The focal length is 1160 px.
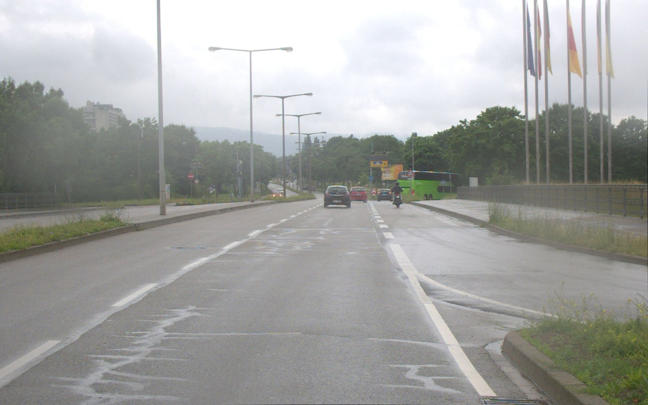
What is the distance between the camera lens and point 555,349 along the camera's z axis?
9.36 metres

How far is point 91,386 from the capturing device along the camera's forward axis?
320 inches

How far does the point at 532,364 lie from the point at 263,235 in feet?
68.3

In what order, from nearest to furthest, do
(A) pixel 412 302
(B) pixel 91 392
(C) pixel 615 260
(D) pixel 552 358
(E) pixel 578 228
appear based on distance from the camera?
1. (B) pixel 91 392
2. (D) pixel 552 358
3. (A) pixel 412 302
4. (C) pixel 615 260
5. (E) pixel 578 228

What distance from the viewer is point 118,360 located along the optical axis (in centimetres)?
948

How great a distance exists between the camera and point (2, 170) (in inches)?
3049

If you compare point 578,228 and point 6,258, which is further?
point 578,228

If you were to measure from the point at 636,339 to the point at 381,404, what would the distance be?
8.68 feet

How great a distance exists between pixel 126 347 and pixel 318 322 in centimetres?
258

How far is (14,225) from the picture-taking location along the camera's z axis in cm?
2555

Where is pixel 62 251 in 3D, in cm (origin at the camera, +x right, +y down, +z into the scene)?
(-518, 104, 2308)

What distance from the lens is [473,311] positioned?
43.2 ft

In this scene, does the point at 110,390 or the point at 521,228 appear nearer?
the point at 110,390

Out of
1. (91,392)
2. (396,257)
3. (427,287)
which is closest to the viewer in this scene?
(91,392)

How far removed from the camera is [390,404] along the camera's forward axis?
7836 millimetres

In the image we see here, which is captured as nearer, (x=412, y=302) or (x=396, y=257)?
(x=412, y=302)

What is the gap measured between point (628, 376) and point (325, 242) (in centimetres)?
1910

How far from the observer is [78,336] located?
10806 mm

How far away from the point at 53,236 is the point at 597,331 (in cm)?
1643

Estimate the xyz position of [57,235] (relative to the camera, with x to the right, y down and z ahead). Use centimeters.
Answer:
(-561, 79, 2451)

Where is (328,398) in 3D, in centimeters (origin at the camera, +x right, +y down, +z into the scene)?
(4, 135, 786)

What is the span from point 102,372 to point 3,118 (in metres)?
73.4

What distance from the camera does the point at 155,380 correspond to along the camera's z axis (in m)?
8.57
